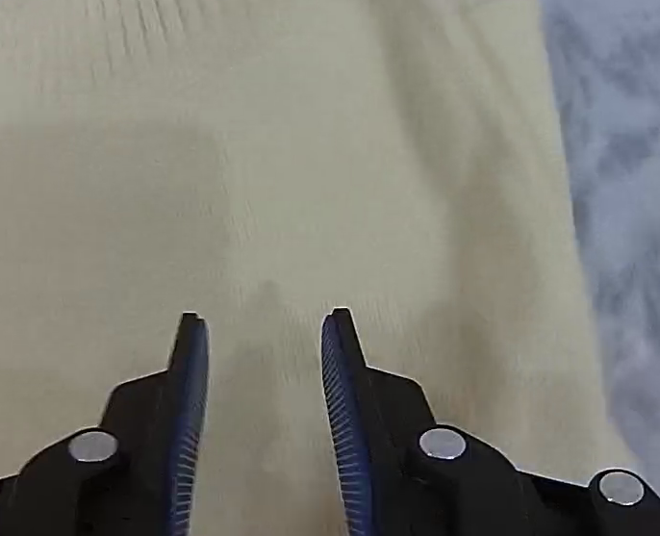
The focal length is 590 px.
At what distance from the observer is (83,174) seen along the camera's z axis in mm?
180

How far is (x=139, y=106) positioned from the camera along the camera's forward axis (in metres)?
0.185

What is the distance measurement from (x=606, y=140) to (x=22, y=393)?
0.684ft

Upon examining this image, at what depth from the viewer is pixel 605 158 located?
0.614 feet

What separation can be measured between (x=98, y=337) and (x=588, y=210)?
0.521 ft

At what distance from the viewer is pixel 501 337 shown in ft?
0.533

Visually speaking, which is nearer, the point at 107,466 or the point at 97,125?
the point at 107,466

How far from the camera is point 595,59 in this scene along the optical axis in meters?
0.198

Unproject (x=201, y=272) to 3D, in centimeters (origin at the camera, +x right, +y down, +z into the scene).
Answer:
(-3.8, 0.2, 17.3)

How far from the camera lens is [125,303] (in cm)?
17.1

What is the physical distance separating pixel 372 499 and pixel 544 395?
0.097 metres

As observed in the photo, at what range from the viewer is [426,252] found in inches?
6.74

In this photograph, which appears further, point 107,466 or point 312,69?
point 312,69

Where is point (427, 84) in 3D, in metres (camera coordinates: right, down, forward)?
(0.032, -0.057, 0.181)

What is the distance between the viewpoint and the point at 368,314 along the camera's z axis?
0.168 metres

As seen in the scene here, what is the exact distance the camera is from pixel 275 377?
0.165m

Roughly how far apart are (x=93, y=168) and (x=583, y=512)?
0.552 ft

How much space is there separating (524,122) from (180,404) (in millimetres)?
140

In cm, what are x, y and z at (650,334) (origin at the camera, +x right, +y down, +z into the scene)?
(10.2, 2.4, 17.0)

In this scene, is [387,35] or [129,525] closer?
[129,525]

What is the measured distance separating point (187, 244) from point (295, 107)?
0.180 feet
